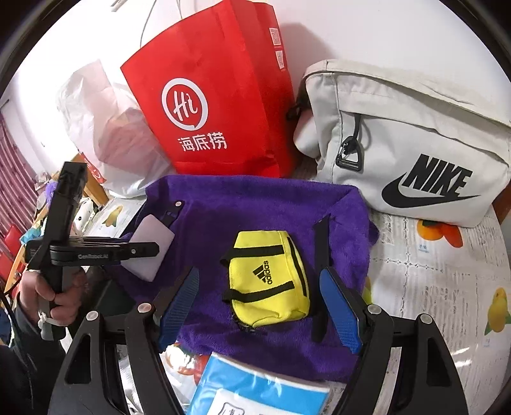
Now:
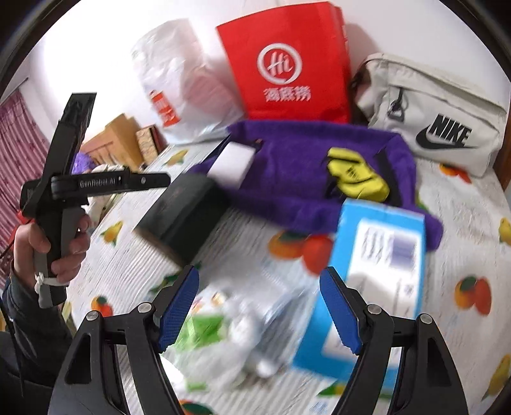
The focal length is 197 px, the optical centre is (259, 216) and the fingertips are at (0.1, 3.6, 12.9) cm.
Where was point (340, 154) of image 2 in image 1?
[251, 242]
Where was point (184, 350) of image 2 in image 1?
out of view
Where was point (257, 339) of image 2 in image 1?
out of view
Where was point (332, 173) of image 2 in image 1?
[231, 281]
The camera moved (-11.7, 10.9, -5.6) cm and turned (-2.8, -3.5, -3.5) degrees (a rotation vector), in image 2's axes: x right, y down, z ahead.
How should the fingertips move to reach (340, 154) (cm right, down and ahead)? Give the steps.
In image 1: (251, 242)
Lens distortion: too large to triangulate
Depth by eye ≈ 26.2 cm
Right of the camera ≈ 11.9 cm
Down from the camera ≈ -9.1 cm
From the fingertips = (right, down, depth) − fingertips = (11.9, -9.1, 26.2) − (0.1, 3.6, 12.9) = (11.8, -12.7, 13.3) cm
Would closing now pinch that exact spot? no
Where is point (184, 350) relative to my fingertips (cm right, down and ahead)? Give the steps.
In image 1: out of view, so can't triangulate
Depth by eye ≈ 13.1 cm
Right of the camera ≈ -6.4 cm
Down from the camera ≈ 11.5 cm
From the fingertips = (right, down, depth) − fingertips = (-6.4, 11.5, 13.1) − (0.1, 3.6, 12.9) = (-6.5, 7.9, 0.2) cm
Would closing now pinch that exact spot? no
